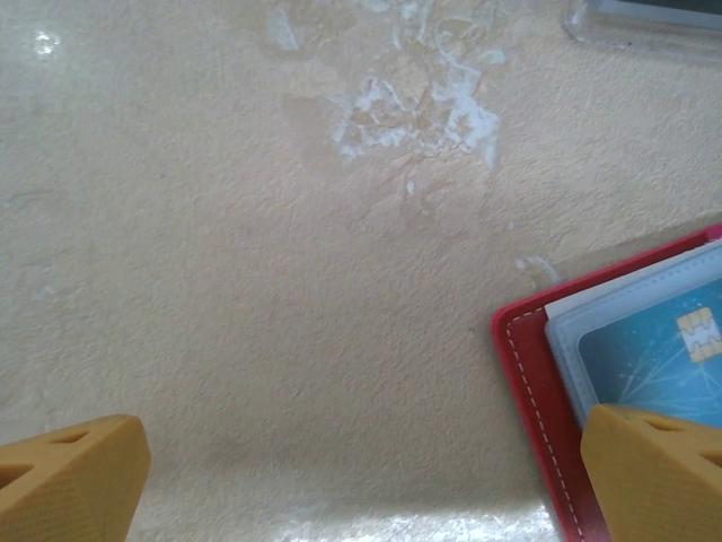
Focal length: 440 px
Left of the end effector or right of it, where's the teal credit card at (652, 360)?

right

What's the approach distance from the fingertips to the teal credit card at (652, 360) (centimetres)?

roughly 1.0 centimetres

